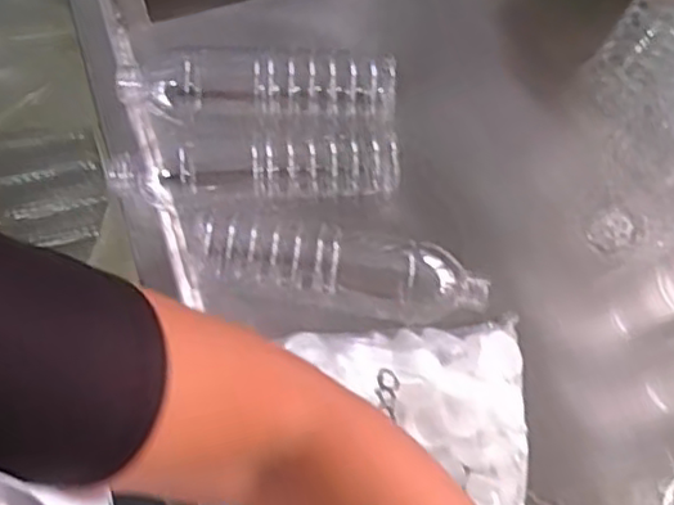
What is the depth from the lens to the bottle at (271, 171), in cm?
58.0
